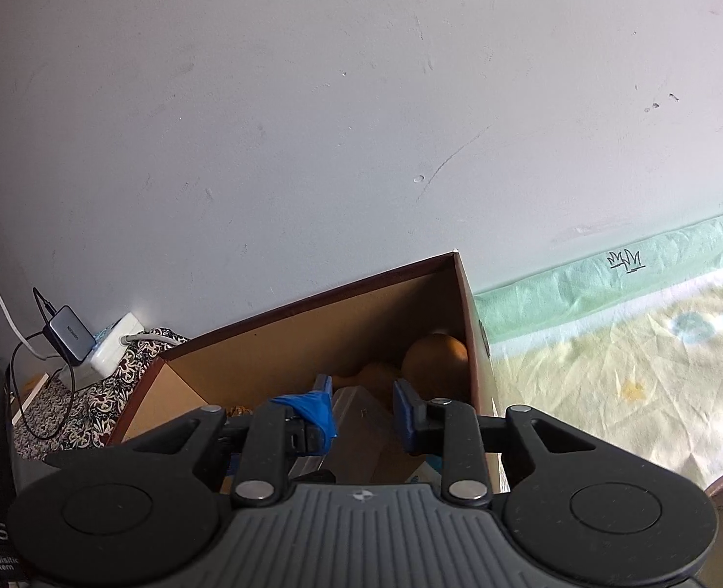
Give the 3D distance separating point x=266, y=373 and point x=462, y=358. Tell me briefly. Point x=462, y=358 lies at a distance from point x=266, y=373 of about 18.6 cm.
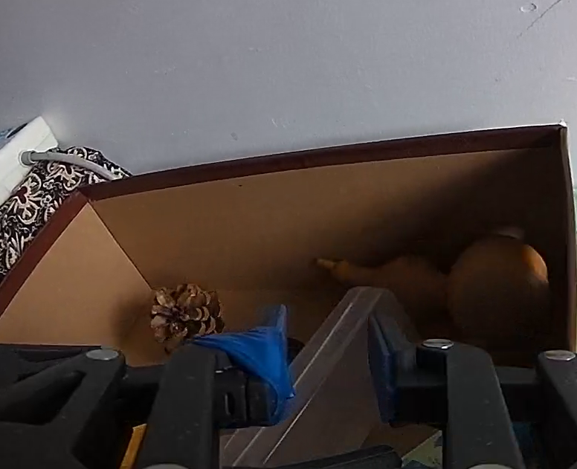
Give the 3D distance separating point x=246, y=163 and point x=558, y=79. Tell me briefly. Point x=558, y=79 lies at a distance from point x=246, y=163 of about 17.8 cm.
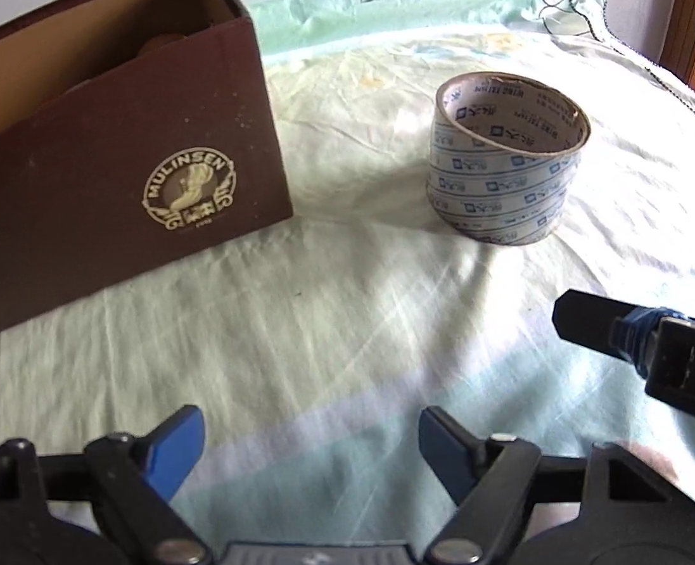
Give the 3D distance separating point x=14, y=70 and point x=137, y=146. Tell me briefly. Point x=137, y=146 lies at a distance from point x=14, y=70 of about 22.5 cm.
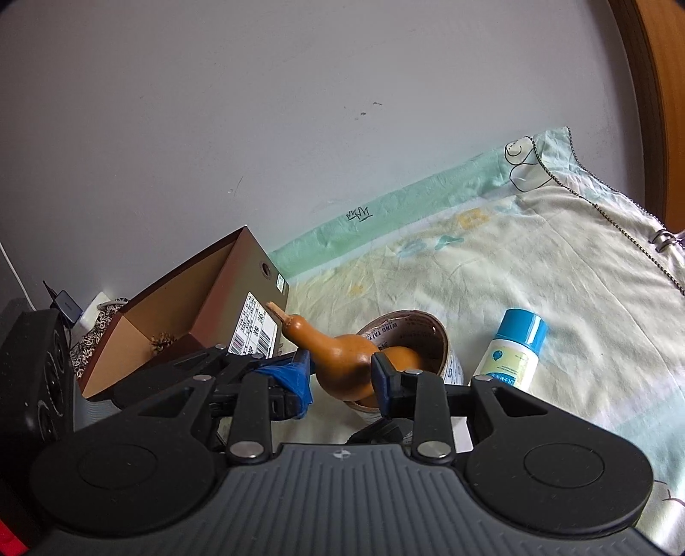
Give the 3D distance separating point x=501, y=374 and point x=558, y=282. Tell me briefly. Point x=558, y=282 lies at a distance from point x=501, y=374 of about 11.3 cm.
